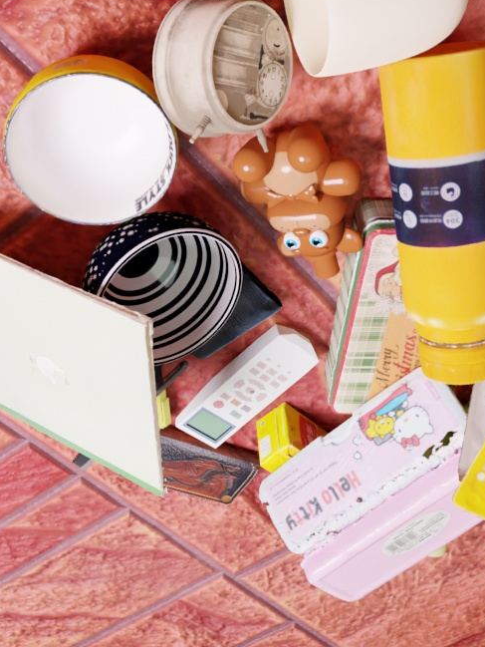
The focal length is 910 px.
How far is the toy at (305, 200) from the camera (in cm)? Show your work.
Edges: (249, 140), (338, 274)
Actual size ≈ 11.9 cm
Size in the image = sqrt((338 - 249)^2 + (274 - 140)^2) = 161 px
Depth = focal length * actual size / size in the image = 910 * 11.9 / 161 = 67.3 cm
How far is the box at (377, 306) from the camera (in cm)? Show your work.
Edges: (365, 198), (365, 402)
Actual size ≈ 17.0 cm
Size in the image = 402 - 198 = 204 px
Depth = focal length * actual size / size in the image = 910 * 17.0 / 204 = 75.8 cm
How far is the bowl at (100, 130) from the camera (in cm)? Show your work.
Edges: (2, 140), (176, 140)
Actual size ≈ 12.0 cm
Size in the image = 176 - 2 = 174 px
Depth = focal length * actual size / size in the image = 910 * 12.0 / 174 = 62.8 cm
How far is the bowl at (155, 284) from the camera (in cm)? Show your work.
Edges: (111, 231), (212, 337)
Actual size ≈ 10.9 cm
Size in the image = sqrt((212 - 111)^2 + (337 - 231)^2) = 146 px
Depth = focal length * actual size / size in the image = 910 * 10.9 / 146 = 67.9 cm
